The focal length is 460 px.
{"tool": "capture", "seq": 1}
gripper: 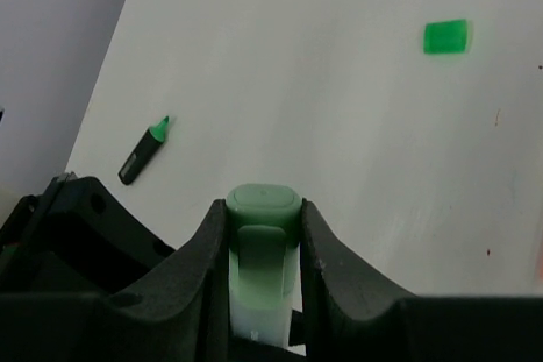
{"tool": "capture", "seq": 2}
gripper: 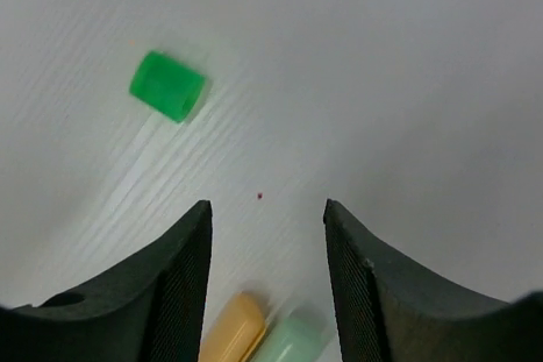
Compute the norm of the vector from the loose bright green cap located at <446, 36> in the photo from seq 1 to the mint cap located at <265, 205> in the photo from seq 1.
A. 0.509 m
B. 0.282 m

B. 0.282 m

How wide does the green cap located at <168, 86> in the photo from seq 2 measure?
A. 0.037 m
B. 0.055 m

A. 0.037 m

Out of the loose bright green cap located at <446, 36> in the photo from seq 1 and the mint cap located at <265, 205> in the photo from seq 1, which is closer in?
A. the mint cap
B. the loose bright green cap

A. the mint cap

